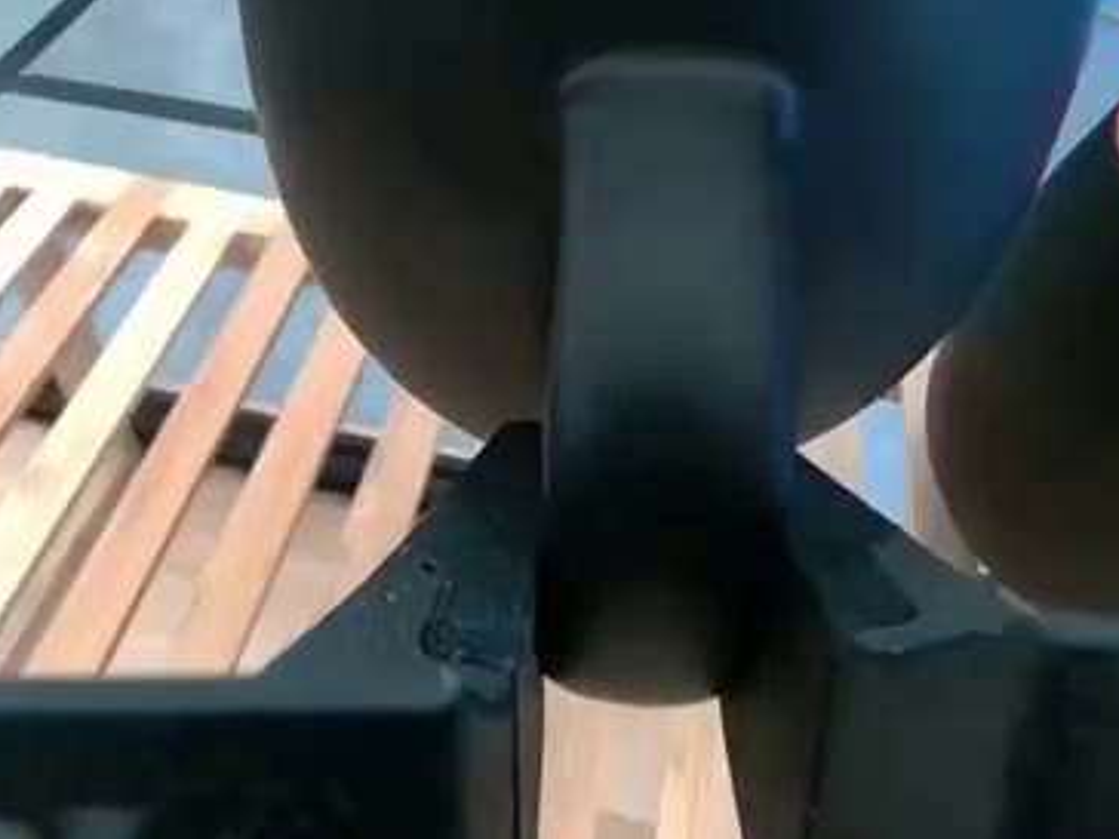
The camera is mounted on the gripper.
1. I need the width of the handle at pixel x=671, y=425.
I'd say 1.8 centimeters.
2. Actual length of the handle at pixel x=671, y=425, please.
About 5.2 centimeters, I think.
3. Find the depth of the handle at pixel x=671, y=425.
I'd say 7.1 centimeters.
